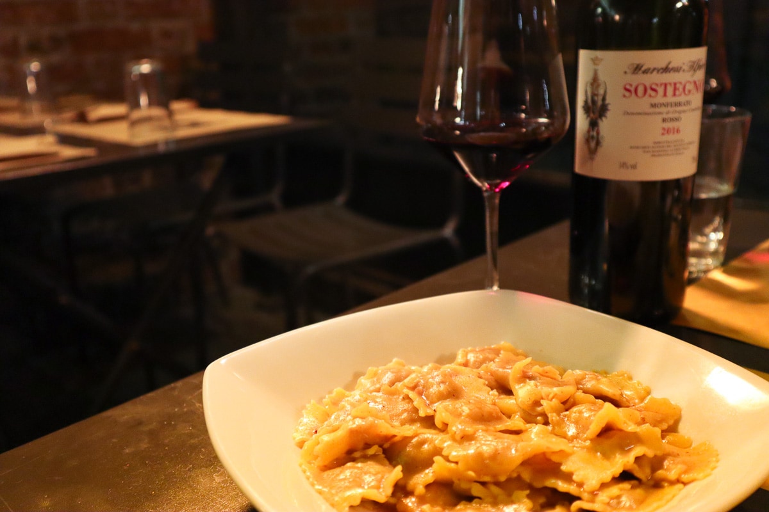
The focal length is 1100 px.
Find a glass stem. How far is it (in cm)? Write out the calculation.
Position in the image: (491, 237)
Opposite edges: (491, 189), (492, 289)
Size in the image = sqrt((492 - 491)^2 + (289 - 189)^2) = 100 px
Physical size ≈ 6.4 cm
Depth = focal length * physical size / size in the image = 1100 * 6.4 / 100 = 70.4 cm
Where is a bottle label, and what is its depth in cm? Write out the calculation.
Position in the image: (639, 114)
Opposite edges: (596, 176), (680, 49)
Size in the image = sqrt((680 - 596)^2 + (176 - 49)^2) = 152 px
Physical size ≈ 9.1 cm
Depth = focal length * physical size / size in the image = 1100 * 9.1 / 152 = 65.9 cm
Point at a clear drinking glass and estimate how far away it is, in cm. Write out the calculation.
Position in the image: (715, 185)
Opposite edges: (700, 277), (727, 107)
Size in the image = sqrt((727 - 700)^2 + (277 - 107)^2) = 172 px
Physical size ≈ 12.3 cm
Depth = focal length * physical size / size in the image = 1100 * 12.3 / 172 = 78.7 cm
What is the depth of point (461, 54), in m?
0.668
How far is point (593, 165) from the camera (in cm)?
68.1
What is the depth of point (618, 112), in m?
0.661
